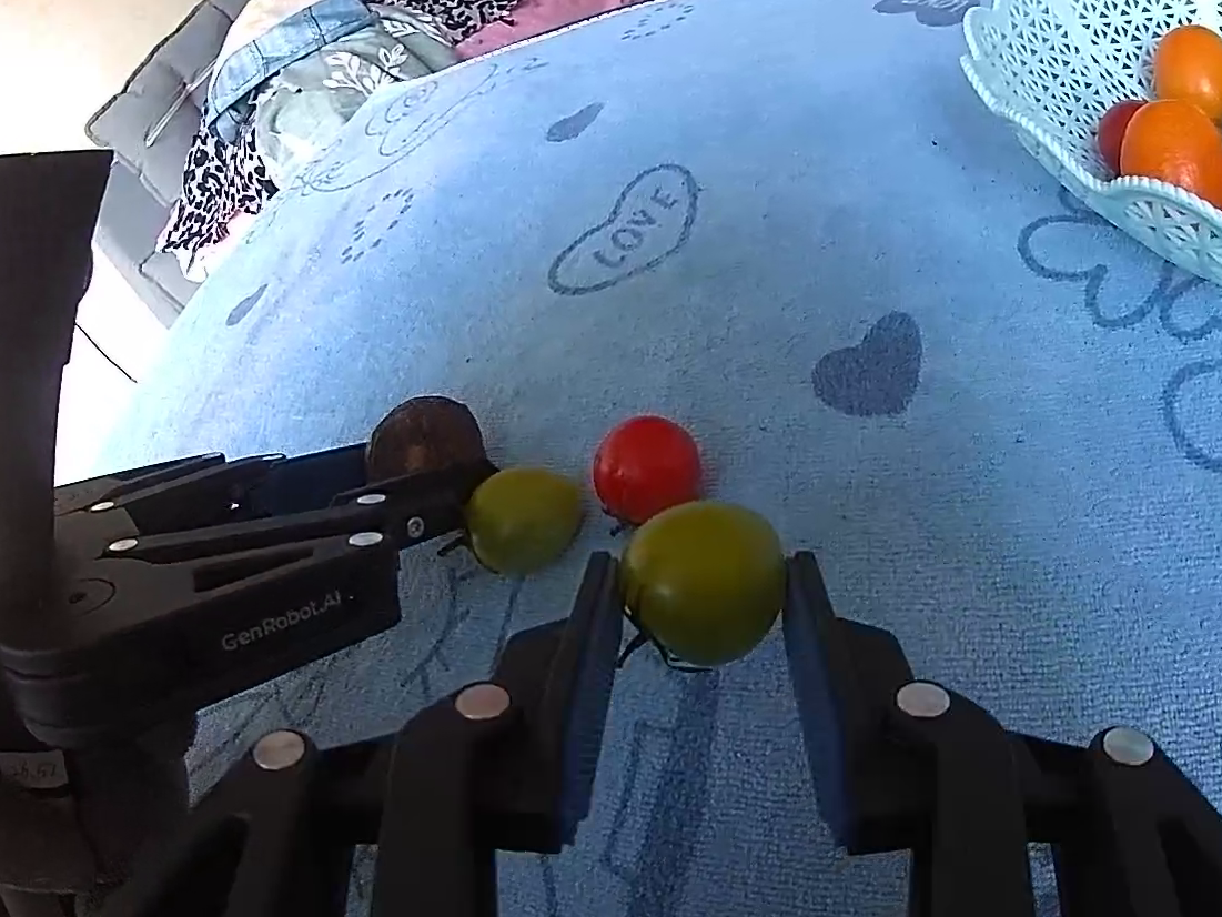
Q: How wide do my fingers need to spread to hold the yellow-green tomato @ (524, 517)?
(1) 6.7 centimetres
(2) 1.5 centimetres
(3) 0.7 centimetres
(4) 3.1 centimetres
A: (4) 3.1 centimetres
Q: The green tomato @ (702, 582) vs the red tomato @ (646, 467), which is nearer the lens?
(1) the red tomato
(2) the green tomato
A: (2) the green tomato
